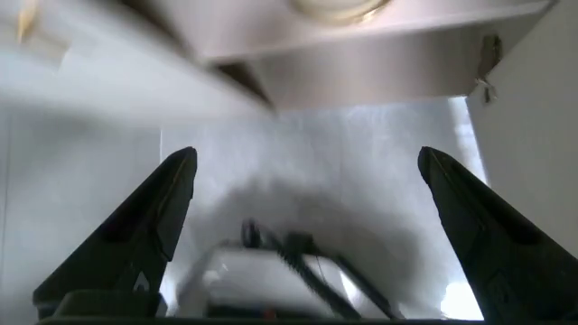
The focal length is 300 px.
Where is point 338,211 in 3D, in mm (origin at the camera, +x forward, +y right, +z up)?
(741, 127, -124)

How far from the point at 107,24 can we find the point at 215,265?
1.437 feet

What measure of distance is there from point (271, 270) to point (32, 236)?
49.8 cm

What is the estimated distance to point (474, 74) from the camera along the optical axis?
487 mm

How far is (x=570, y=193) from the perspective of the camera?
11.73 inches

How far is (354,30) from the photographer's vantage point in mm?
305

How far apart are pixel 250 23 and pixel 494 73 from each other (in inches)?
13.73

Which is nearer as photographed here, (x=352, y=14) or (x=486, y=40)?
(x=352, y=14)

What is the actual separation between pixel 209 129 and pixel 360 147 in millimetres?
443

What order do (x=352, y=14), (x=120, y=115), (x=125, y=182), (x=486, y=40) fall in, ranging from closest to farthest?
(x=352, y=14)
(x=486, y=40)
(x=120, y=115)
(x=125, y=182)

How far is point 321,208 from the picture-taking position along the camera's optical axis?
756 mm

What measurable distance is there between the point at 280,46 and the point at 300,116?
44.3 centimetres

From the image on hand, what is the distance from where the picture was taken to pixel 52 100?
0.497 meters

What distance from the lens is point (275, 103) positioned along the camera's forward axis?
2.075 ft

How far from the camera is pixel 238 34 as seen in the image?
362 millimetres

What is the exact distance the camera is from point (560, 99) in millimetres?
286

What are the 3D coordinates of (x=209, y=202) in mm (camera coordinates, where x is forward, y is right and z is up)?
(864, -229, -118)

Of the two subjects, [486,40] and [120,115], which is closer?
[486,40]

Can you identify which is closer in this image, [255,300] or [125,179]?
[255,300]

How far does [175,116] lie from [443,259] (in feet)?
2.195

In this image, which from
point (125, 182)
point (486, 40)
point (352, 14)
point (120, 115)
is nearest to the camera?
point (352, 14)

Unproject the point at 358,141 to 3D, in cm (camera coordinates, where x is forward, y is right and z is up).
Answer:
(73.5, 17.5, 5.2)

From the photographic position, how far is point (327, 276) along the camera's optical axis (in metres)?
0.489
